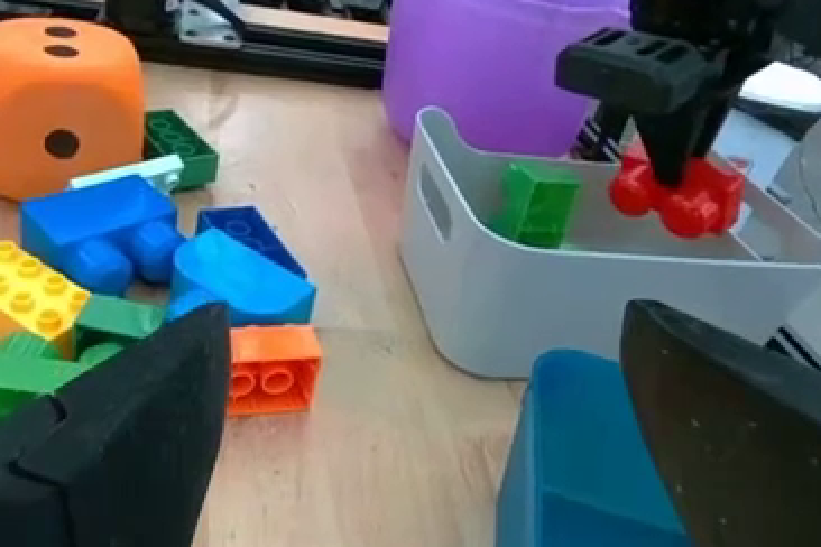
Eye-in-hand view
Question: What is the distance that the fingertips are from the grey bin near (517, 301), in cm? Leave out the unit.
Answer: 21.5

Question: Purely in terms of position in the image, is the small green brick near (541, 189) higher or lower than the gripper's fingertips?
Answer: higher

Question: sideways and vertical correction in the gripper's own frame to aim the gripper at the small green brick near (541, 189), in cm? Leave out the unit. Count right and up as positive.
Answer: 9.1, -7.5

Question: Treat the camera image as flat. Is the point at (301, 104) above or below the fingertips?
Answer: above

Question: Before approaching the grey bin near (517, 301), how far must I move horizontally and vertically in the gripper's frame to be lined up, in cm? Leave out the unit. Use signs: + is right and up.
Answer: 6.0, -9.3

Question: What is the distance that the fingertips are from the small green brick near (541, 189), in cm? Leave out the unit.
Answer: 30.2

